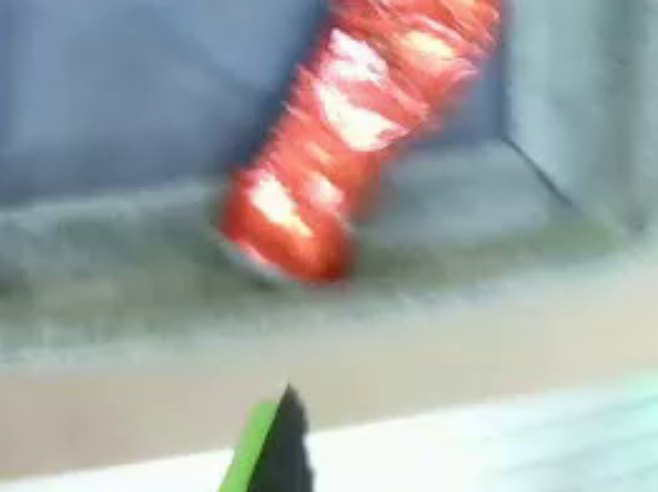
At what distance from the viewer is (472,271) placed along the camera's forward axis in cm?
31.4

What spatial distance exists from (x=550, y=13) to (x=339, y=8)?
0.309ft

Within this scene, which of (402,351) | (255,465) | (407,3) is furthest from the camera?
(402,351)

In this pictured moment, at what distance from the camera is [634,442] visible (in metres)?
0.626

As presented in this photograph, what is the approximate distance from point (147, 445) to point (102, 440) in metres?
0.020

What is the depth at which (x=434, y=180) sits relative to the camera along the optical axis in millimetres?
365

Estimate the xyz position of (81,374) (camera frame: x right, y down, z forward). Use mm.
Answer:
(-103, 53, 367)

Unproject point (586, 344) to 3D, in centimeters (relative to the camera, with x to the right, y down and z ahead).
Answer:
(11.9, 4.7, 41.3)

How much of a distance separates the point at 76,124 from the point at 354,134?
105 mm

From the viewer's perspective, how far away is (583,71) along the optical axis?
1.126 feet

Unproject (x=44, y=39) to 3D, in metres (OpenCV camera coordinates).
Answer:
(-0.105, -0.072, 0.316)

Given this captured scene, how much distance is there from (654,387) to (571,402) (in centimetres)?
6.6

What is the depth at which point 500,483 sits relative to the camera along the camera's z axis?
24.06 inches

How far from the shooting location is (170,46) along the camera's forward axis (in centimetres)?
32.7

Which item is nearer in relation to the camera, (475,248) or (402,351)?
(475,248)

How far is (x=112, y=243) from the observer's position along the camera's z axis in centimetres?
34.1

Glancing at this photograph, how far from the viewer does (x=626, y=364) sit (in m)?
0.423

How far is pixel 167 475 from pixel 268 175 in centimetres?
30.5

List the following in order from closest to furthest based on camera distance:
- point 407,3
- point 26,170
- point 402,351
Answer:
point 407,3 < point 26,170 < point 402,351

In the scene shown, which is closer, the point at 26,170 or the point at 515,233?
the point at 26,170

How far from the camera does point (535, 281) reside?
304 mm

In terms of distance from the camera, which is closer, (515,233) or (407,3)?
(407,3)

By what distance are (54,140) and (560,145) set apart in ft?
0.649
